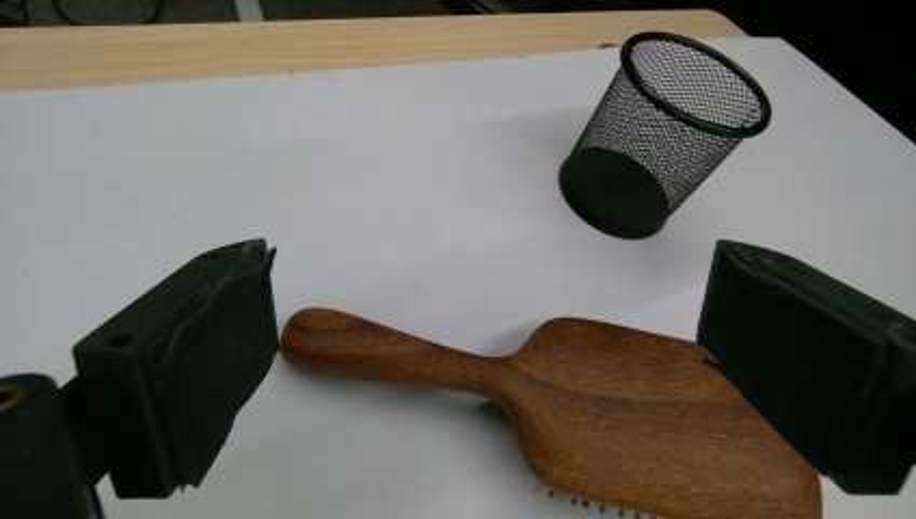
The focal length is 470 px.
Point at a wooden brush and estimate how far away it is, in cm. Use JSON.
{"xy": [647, 440], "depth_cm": 19.6}
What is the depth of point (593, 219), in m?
0.32
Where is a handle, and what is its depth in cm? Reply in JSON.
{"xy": [335, 342], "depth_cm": 20.9}
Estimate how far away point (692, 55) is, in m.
0.29
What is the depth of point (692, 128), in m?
0.24
